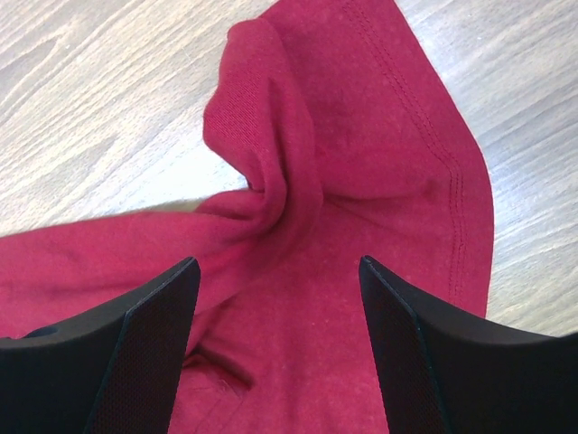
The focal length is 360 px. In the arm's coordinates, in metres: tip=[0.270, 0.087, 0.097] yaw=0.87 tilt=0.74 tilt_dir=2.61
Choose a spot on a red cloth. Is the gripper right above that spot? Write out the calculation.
Red cloth: pixel (340, 124)
Where the gripper would land: (300, 233)
Offset right in the image ≈ 0.024 m
Offset up in the image ≈ 0.066 m
Image right, in the arm's axes = (cos(yaw), sin(yaw)) = (cos(0.87), sin(0.87)) = (0.645, 0.764)
Image up, in the arm's axes = (-sin(yaw), cos(yaw)) = (-0.764, 0.645)
Move = offset right × image right + offset up × image up = 0.024 × (0.645, 0.764) + 0.066 × (-0.764, 0.645) = (-0.035, 0.061) m
Target = tip + move = (0.270, 0.087) + (-0.035, 0.061) = (0.235, 0.148) m
Distance to move = √((-0.035)² + 0.061²) = 0.070 m
Lined up (within 0.02 m)? 0.070 ≥ 0.02, so no
